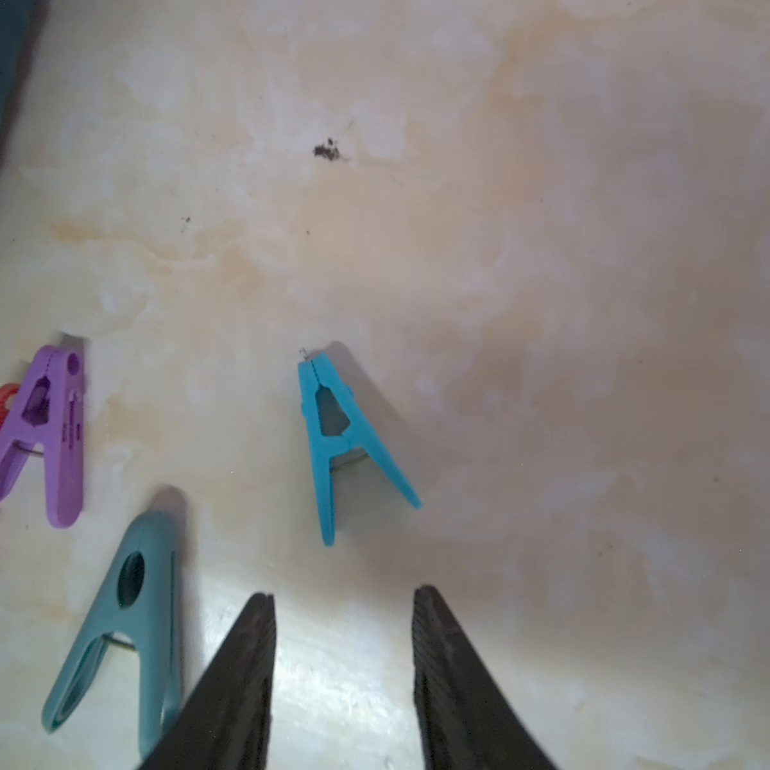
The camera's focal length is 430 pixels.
If the image were cropped to keep only x < width / 2, would the purple clothespin at x=45, y=418 be cut out? -> no
If the camera panned left, would the teal clothespin at x=135, y=607's distance from the centre of the view grow? -> no
